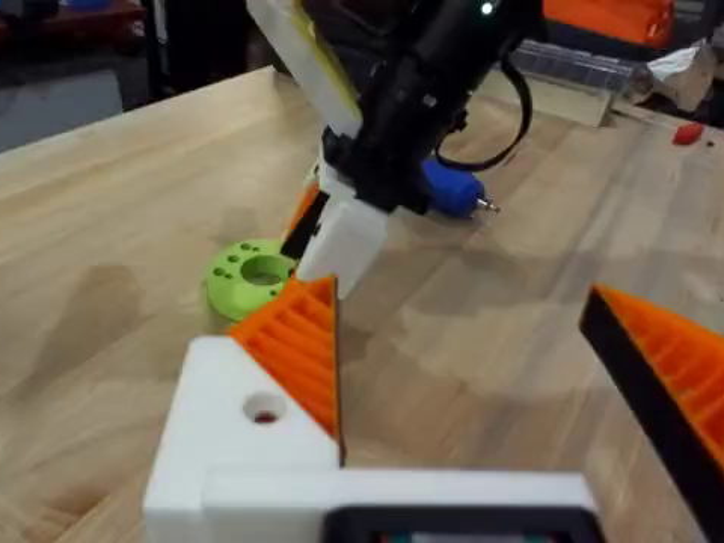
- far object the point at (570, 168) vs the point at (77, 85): point at (77, 85)
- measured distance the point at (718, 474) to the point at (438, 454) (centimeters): 23.3
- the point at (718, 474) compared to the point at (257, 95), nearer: point at (718, 474)
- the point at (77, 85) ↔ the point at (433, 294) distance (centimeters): 137.9
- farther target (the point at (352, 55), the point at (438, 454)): point at (352, 55)
